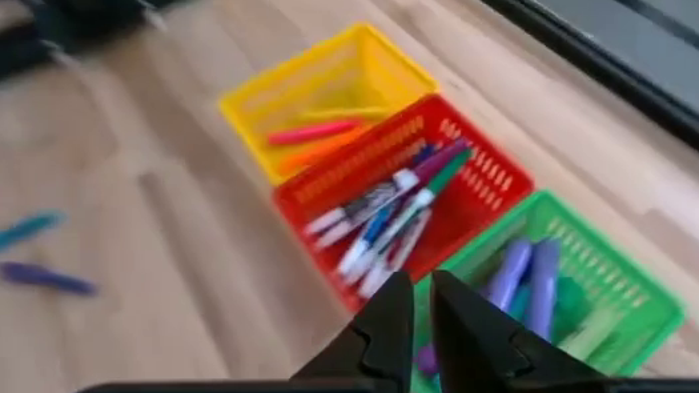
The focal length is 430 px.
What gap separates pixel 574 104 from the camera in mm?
386

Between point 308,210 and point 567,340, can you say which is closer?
point 567,340

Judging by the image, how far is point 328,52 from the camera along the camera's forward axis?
39.1cm

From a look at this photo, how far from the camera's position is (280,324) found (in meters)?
0.319

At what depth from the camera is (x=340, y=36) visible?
0.388m

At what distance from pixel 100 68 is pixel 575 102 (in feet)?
1.642

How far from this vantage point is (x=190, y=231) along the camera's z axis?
0.372 meters

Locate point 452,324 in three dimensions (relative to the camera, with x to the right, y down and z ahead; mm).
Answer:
(19, 24, 79)

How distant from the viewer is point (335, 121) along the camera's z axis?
1.318 feet

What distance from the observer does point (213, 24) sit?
51.7 centimetres

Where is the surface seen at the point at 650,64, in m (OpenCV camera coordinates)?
(1.106, -0.486, 1.506)

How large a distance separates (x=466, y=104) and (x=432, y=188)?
0.424ft

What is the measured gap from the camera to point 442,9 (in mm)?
479

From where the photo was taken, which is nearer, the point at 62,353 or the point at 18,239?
the point at 62,353

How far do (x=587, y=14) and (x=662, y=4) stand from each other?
0.309 metres

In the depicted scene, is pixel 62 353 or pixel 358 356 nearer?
pixel 358 356

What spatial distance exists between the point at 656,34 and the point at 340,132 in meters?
1.781
